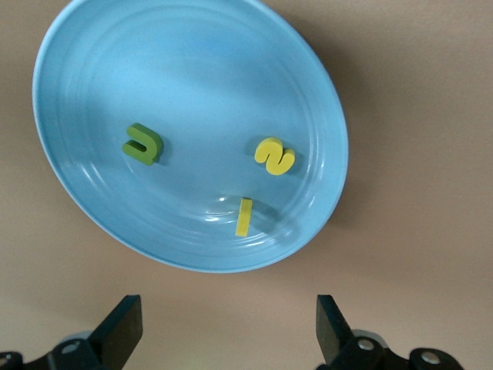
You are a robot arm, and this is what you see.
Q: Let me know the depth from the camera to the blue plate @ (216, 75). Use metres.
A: 0.176
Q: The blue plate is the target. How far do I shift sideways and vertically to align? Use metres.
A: left by 0.009, up by 0.127
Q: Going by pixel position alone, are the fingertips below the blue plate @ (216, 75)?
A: yes
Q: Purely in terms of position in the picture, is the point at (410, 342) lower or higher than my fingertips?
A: lower
